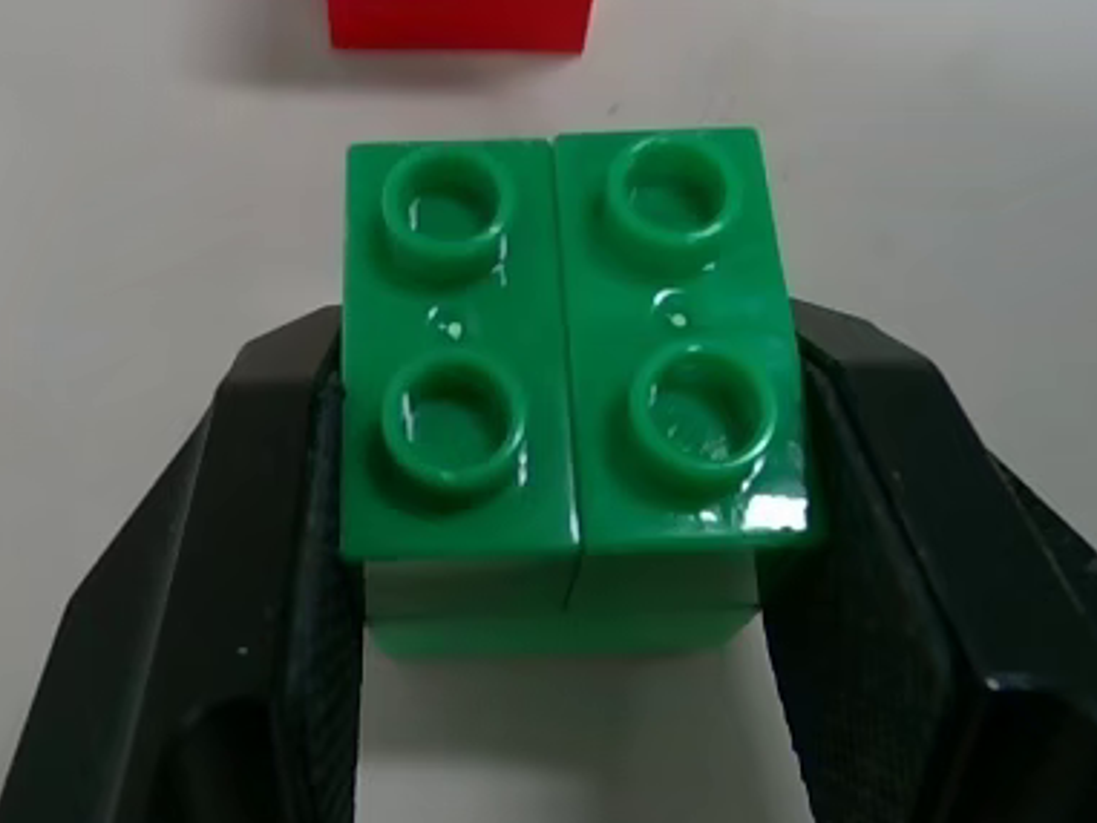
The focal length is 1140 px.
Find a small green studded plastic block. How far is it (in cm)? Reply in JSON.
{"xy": [459, 516], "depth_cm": 7.3}
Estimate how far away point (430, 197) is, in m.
0.085
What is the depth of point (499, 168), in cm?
8.3
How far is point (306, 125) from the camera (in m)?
0.127
